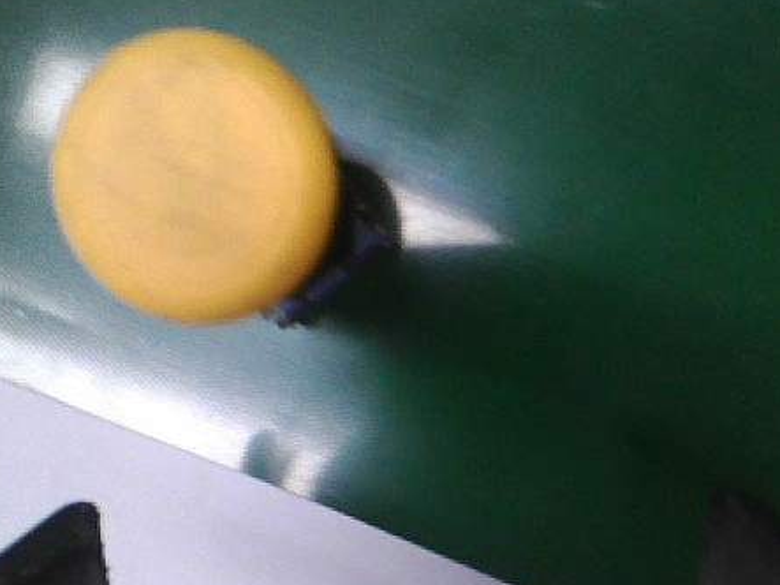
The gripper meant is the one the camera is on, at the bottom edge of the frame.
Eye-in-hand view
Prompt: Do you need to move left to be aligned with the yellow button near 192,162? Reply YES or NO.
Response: YES.

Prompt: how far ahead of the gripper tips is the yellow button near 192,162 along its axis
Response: About 1.3 centimeters, forward only.

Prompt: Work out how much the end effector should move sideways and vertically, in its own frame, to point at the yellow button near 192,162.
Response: Move 3.0 centimeters to the left and 5.1 centimeters up.

